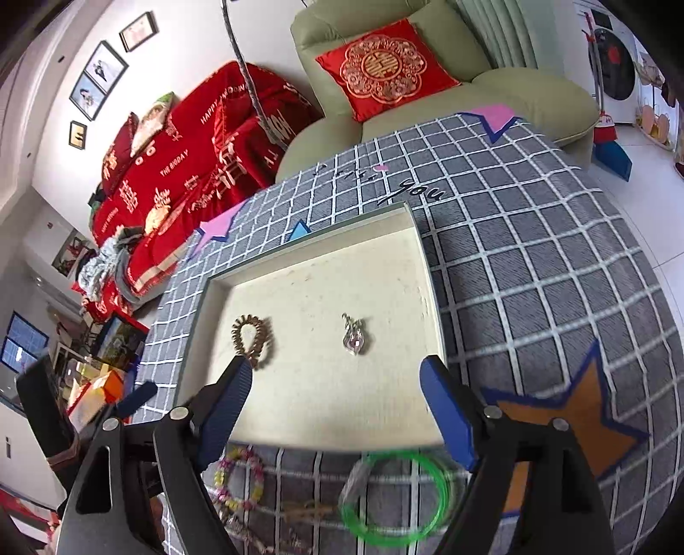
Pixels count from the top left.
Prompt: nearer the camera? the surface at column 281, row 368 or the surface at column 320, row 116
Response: the surface at column 281, row 368

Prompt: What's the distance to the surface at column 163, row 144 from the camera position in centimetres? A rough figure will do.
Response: about 125 cm

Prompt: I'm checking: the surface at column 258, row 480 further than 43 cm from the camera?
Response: nope

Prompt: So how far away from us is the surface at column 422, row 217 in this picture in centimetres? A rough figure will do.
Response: about 26 cm

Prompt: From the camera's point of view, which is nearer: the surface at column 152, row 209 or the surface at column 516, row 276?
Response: the surface at column 516, row 276

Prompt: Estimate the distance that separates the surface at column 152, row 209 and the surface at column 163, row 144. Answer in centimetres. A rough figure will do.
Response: about 47 cm

